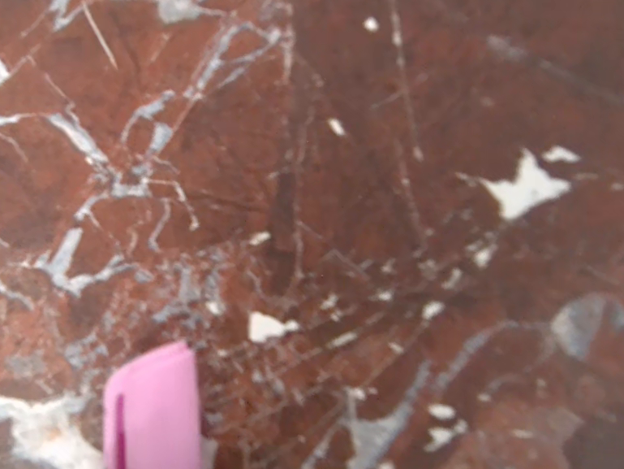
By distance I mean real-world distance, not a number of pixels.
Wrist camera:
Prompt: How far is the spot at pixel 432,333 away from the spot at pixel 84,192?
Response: ~0.07 metres

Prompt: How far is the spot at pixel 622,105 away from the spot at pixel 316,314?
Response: ~0.06 metres

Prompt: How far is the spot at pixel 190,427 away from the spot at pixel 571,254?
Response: ~0.07 metres

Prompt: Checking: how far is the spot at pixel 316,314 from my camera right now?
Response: Somewhere near 0.10 metres.

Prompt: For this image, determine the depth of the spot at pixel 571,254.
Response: The camera is 0.11 metres from the spot at pixel 571,254.

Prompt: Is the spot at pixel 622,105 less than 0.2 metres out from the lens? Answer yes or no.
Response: Yes

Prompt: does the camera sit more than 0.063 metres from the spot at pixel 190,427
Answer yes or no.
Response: Yes

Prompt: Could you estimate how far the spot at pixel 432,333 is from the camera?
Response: Looks like 0.11 metres.

